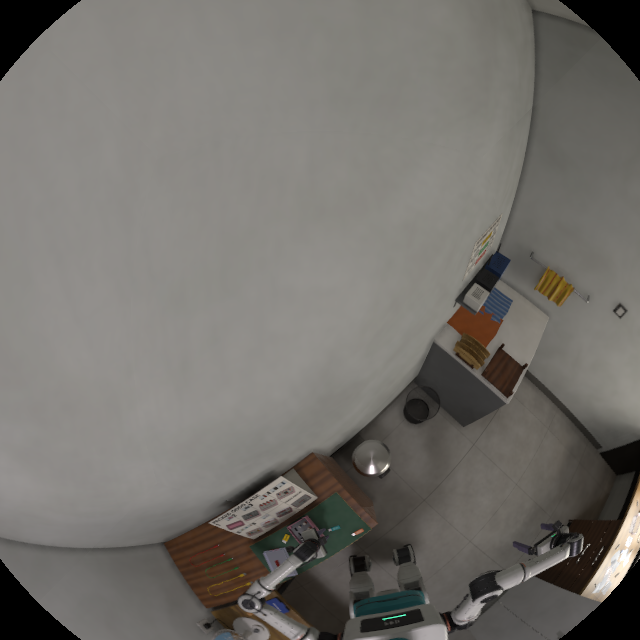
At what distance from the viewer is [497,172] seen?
0.60 m

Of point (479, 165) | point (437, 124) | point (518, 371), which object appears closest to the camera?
point (437, 124)

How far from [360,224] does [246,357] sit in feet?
0.89

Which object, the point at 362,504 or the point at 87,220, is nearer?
the point at 87,220

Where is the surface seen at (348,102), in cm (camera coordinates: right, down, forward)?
(3.3, -25.2, 19.7)

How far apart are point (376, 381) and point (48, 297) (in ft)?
3.42

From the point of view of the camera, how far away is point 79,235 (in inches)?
4.74

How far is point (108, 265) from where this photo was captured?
0.509 feet

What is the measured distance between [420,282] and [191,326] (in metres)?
0.60

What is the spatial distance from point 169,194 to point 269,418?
1.706 feet

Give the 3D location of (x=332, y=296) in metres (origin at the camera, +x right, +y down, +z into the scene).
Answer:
(0.021, -0.040, 0.411)

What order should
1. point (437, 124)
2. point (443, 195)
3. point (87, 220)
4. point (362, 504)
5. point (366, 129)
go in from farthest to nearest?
point (362, 504), point (443, 195), point (437, 124), point (366, 129), point (87, 220)

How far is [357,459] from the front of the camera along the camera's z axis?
131.7cm

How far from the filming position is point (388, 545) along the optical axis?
1.17 meters

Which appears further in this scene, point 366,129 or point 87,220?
point 366,129

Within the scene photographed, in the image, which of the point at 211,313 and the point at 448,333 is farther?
the point at 448,333

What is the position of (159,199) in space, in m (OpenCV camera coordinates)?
(-0.139, -0.104, 0.158)

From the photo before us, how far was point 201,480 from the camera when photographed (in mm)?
534

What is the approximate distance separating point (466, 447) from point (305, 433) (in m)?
1.52

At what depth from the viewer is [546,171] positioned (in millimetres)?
702

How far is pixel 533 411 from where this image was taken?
4.765ft

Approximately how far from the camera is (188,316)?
25.0 cm

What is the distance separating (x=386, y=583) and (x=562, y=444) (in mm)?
1924
